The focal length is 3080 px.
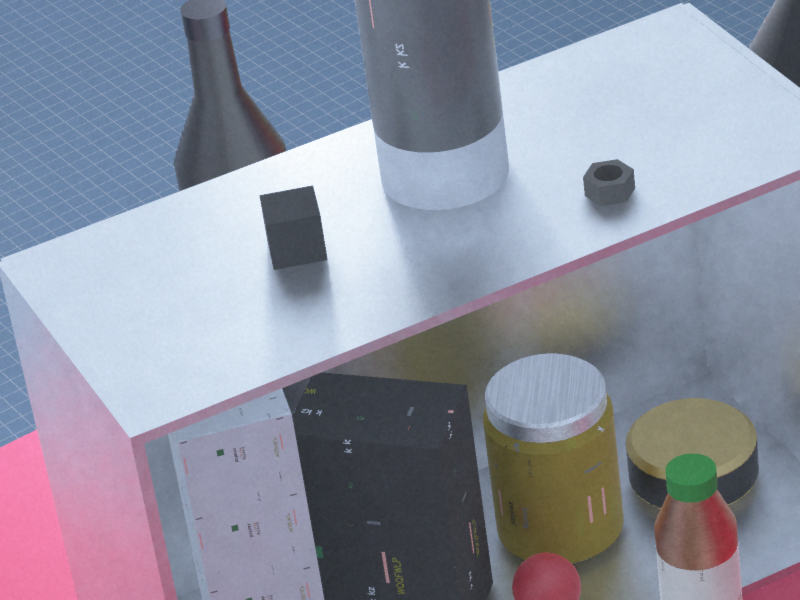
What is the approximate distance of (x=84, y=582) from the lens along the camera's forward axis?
6.238ft

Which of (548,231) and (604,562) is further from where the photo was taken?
(604,562)

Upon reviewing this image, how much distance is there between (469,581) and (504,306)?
193 mm

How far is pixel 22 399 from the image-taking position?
12.140 ft

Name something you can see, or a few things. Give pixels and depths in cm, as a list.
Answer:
- jar (553, 458): 190.3 cm
- can (692, 434): 199.7 cm

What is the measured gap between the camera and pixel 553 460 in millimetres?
1903

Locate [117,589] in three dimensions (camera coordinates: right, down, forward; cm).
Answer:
(-16.7, 17.1, 181.7)

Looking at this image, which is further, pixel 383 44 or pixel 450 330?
pixel 450 330

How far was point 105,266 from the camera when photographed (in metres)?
1.776

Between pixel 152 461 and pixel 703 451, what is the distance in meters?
0.355

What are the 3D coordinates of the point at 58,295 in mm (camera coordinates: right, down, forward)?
(-195, -3, 1758)

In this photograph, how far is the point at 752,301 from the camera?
6.547 feet

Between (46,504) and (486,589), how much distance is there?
1.085ft

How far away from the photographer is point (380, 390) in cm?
186.6

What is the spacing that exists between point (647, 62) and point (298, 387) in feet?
0.983

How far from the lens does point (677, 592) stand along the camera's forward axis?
72.43 inches

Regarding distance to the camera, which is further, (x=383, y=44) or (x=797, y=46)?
(x=797, y=46)

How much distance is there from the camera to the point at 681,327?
2.071 m
